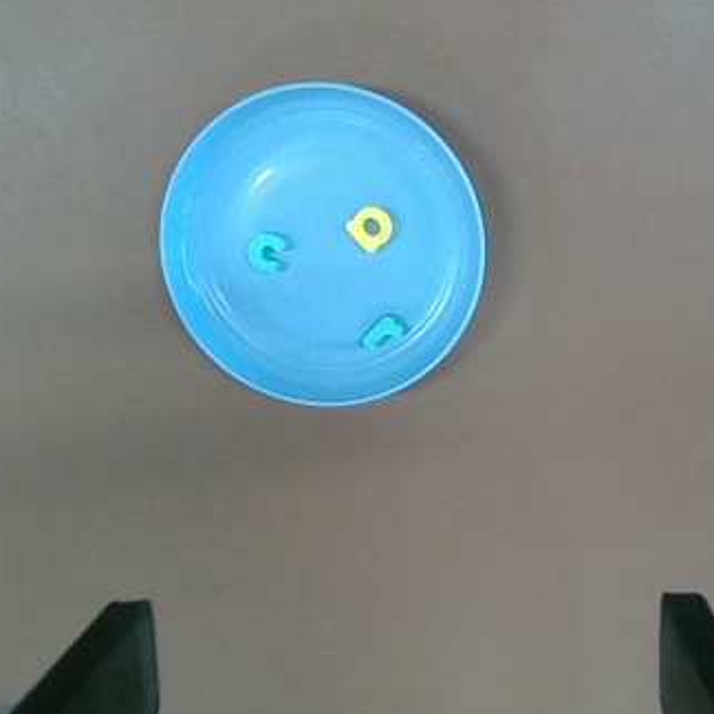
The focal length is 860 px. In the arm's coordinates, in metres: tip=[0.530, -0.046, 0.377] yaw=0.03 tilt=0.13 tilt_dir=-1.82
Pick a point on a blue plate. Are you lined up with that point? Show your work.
Blue plate: pixel (419, 177)
Where the gripper would land: (472, 266)
Offset right in the picture ≈ -0.031 m
Offset up in the picture ≈ 0.053 m
Picture right, in the arm's axes = (cos(yaw), sin(yaw)) = (cos(0.03), sin(0.03)) = (1.000, 0.030)
Picture up, in the arm's axes = (-sin(yaw), cos(yaw)) = (-0.030, 1.000)
Move = offset right * picture right + offset up * picture up = -0.031 * (1.000, 0.030) + 0.053 * (-0.030, 1.000) = (-0.033, 0.052) m
New position = tip + move = (0.530, -0.046) + (-0.033, 0.052) = (0.497, 0.006) m
Length of the move = sqrt((-0.033)^2 + 0.052^2) = 0.062 m
Lined up (within 0.02 m)? 0.062 >= 0.02, so no
